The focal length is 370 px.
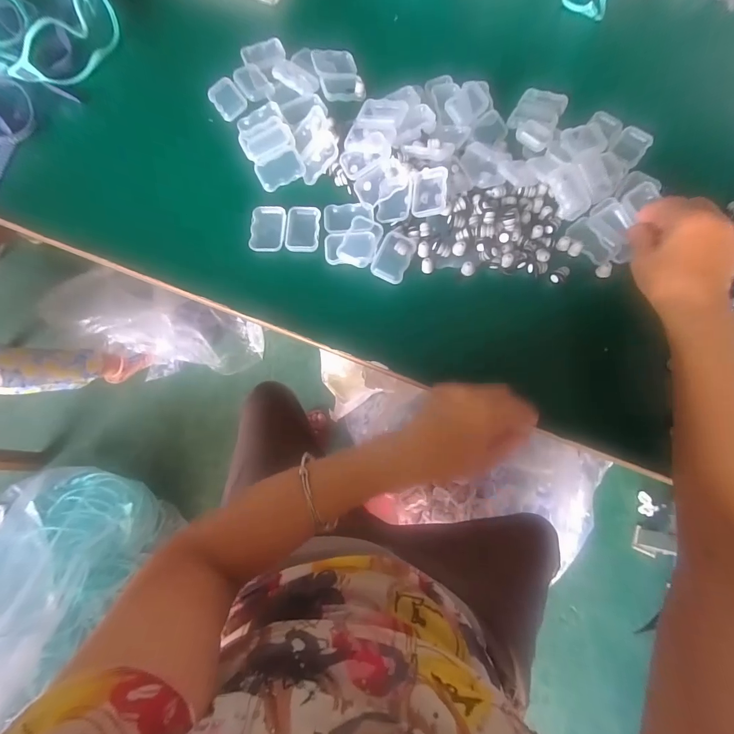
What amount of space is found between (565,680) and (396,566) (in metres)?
0.839

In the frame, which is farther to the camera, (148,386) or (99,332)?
(148,386)

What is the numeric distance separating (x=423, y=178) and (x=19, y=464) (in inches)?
50.79

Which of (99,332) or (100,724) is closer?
(100,724)

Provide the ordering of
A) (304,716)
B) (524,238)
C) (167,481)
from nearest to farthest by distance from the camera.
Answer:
(304,716) < (524,238) < (167,481)

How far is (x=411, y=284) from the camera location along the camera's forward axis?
41.0 cm

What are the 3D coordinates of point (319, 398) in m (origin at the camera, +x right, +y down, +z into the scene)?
(-0.146, 0.098, 1.156)

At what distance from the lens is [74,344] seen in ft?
2.965

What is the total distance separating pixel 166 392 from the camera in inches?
43.61

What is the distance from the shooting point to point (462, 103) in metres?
0.456

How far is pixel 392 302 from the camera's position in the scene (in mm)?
426

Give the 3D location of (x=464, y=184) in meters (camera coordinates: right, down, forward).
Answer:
(0.110, -0.205, 0.421)

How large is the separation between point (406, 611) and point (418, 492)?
17.78 inches

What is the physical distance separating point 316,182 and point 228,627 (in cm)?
48.5

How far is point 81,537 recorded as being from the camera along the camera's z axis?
33.19 inches

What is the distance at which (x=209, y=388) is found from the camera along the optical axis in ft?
3.757

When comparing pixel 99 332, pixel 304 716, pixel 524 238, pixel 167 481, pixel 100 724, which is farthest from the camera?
pixel 167 481

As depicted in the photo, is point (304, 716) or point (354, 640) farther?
point (354, 640)

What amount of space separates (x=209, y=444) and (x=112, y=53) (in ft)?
2.981

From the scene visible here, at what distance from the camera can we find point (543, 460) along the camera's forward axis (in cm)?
87.1

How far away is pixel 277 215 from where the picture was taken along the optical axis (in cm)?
42.7

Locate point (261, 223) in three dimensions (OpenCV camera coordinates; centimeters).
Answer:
(-12.0, -16.4, 42.7)

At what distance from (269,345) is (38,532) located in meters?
0.690
